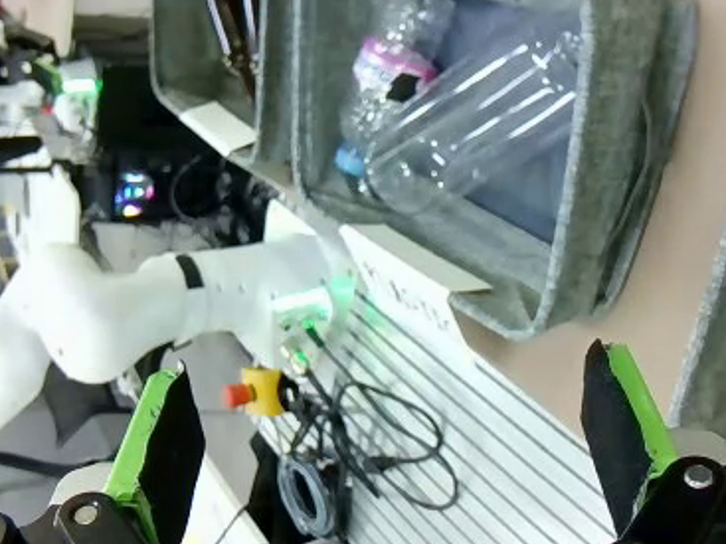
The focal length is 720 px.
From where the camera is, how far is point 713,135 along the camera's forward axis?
0.34m

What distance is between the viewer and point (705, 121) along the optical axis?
343mm

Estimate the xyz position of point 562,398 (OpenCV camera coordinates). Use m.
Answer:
(0.131, 0.084, 0.459)

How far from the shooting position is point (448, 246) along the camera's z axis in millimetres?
490

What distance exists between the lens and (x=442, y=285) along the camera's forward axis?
433 mm

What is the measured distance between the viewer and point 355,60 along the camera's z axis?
54.4 cm

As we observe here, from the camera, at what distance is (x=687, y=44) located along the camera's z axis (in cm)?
33.6

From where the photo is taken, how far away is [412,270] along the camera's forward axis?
454mm

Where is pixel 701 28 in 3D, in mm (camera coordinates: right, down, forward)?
(178, -124, 335)

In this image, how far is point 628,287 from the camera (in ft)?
1.33

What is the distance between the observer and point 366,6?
1.711 ft

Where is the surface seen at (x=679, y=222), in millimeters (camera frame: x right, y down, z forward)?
(173, -25, 369)
